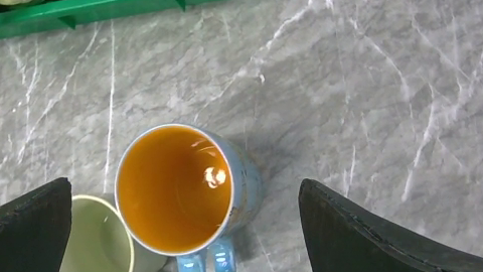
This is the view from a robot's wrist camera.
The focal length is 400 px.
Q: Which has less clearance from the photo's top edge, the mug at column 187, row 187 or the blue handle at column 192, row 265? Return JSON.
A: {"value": "the mug"}
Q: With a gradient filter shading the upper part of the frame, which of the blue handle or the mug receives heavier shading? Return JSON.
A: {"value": "the mug"}
